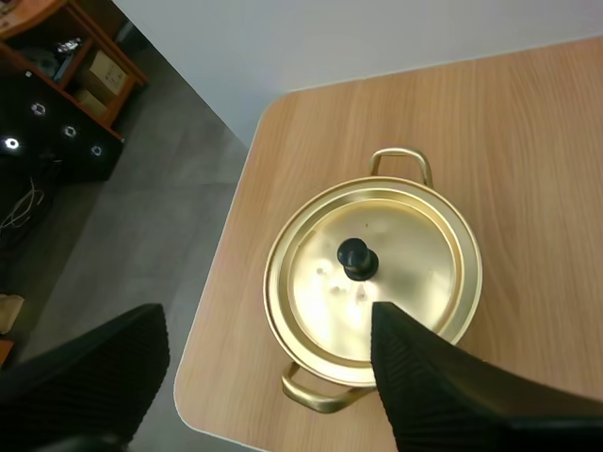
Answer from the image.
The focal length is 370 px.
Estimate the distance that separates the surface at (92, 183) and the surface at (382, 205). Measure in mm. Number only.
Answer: 2125
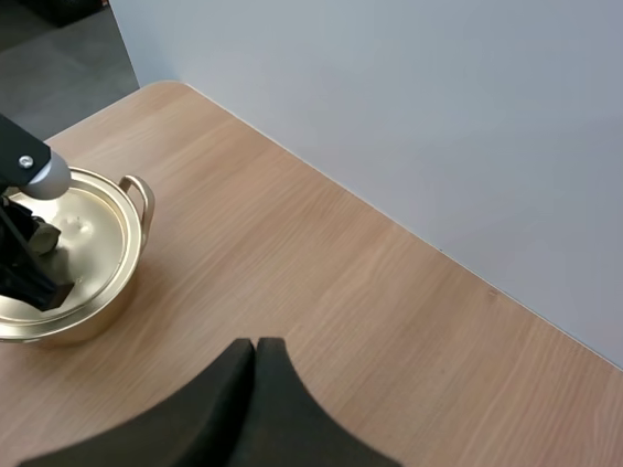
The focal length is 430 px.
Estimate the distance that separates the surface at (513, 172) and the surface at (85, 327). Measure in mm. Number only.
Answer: 402
